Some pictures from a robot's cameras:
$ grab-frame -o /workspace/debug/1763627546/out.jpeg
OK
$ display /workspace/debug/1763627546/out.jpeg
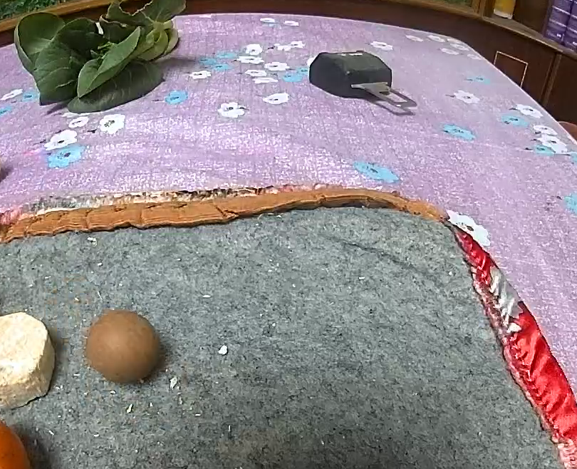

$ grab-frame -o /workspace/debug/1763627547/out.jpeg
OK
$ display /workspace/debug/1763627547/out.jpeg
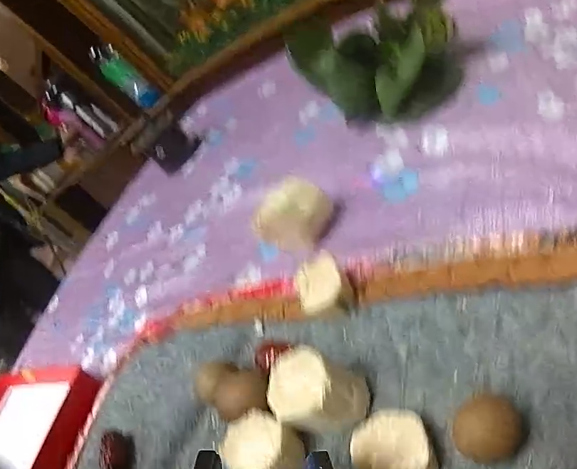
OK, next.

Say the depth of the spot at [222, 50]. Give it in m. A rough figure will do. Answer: 1.33 metres
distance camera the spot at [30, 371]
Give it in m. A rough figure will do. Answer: 0.34 metres
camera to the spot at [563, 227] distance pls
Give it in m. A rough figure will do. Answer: 0.15 metres
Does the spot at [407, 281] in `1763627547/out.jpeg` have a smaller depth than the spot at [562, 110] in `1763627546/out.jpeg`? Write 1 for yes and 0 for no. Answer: 1
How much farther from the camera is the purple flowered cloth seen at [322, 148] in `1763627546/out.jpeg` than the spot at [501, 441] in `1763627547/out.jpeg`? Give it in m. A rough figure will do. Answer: 0.14 metres
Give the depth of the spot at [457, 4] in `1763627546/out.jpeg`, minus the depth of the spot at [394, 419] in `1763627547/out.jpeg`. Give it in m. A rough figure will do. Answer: 1.01 metres
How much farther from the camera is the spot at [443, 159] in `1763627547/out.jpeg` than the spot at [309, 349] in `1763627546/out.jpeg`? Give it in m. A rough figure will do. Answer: 0.10 metres
